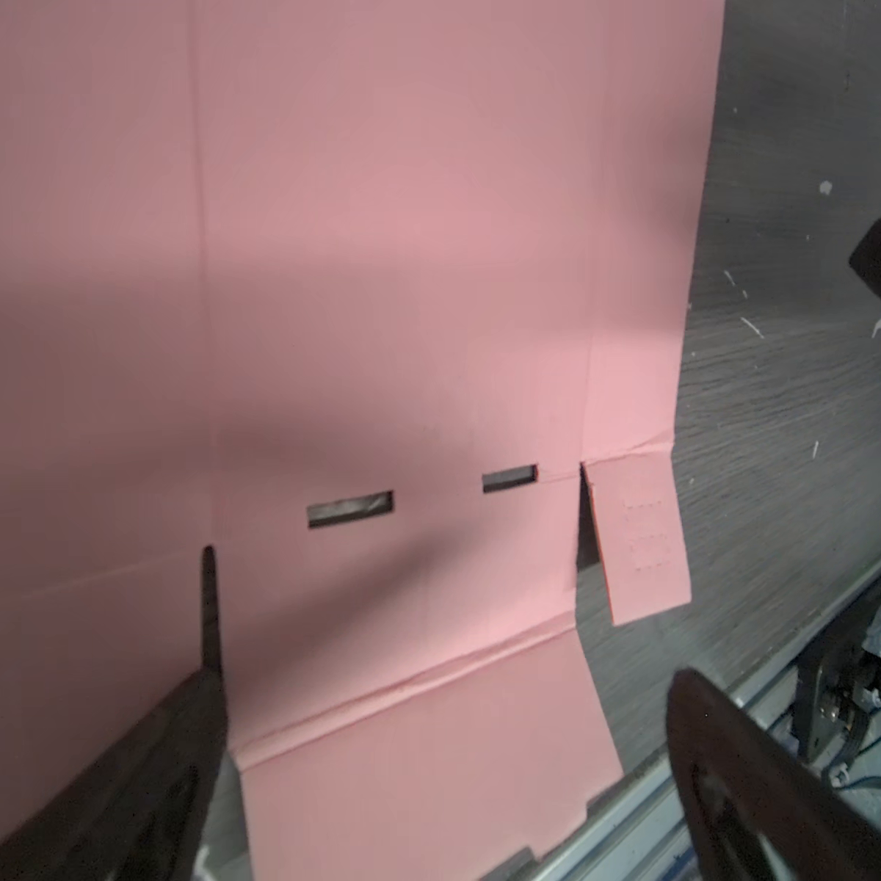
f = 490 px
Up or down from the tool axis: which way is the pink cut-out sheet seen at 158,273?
The gripper should go up.
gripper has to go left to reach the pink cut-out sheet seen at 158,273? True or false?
True
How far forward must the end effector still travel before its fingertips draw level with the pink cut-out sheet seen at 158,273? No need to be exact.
0.02 meters more.
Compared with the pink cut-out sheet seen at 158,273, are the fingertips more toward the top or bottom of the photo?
The fingertips are closer to the bottom edge than the pink cut-out sheet seen at 158,273.
